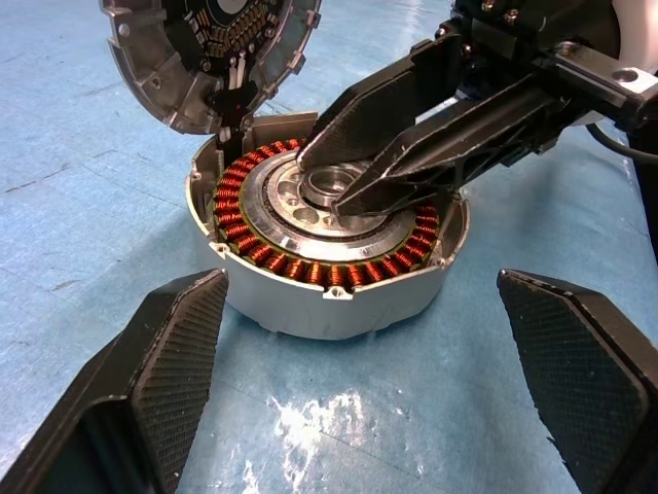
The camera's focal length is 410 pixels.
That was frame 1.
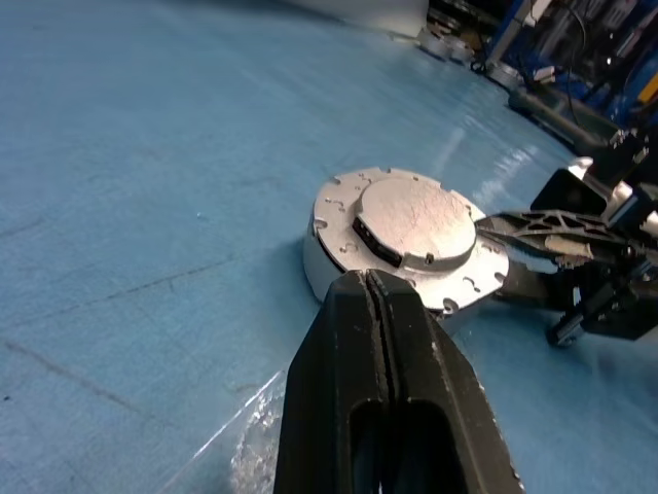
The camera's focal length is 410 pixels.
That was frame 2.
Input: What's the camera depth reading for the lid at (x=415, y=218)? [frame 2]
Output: 18.1 centimeters
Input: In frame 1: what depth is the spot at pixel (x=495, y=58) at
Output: 13.4 centimeters
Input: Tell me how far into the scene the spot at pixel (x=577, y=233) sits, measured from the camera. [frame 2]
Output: 18.9 centimeters
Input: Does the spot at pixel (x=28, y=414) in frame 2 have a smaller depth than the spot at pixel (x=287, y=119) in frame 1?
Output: yes
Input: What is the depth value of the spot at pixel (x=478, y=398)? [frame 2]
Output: 6.1 centimeters
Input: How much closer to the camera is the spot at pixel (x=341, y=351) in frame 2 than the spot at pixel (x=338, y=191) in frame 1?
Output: 6.9 centimeters
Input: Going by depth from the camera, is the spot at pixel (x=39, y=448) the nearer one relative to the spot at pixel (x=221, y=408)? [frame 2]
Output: yes
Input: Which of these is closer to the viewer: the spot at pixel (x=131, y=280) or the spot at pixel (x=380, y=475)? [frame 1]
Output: the spot at pixel (x=380, y=475)
